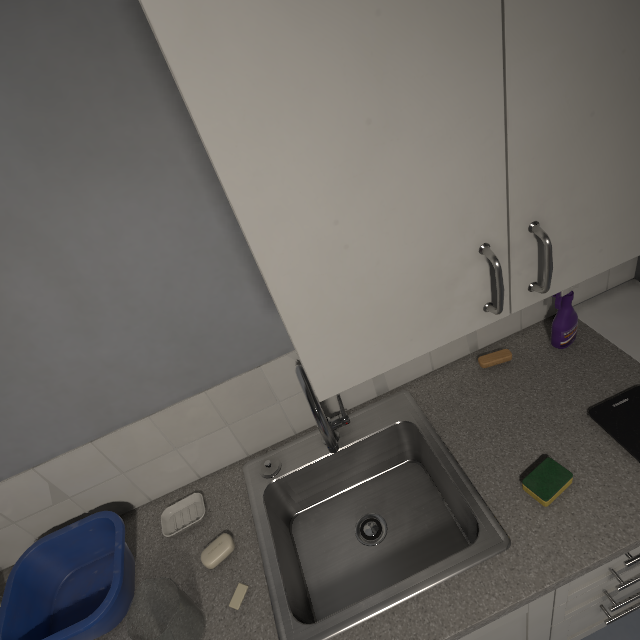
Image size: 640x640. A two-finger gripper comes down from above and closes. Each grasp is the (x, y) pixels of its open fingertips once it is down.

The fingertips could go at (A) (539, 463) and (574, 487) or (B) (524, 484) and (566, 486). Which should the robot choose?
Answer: A

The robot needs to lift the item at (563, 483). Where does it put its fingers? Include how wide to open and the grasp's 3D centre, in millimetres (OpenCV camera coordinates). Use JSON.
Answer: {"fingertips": [[529, 470], [565, 497]], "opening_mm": 90, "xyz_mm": [519, 373, 1035]}

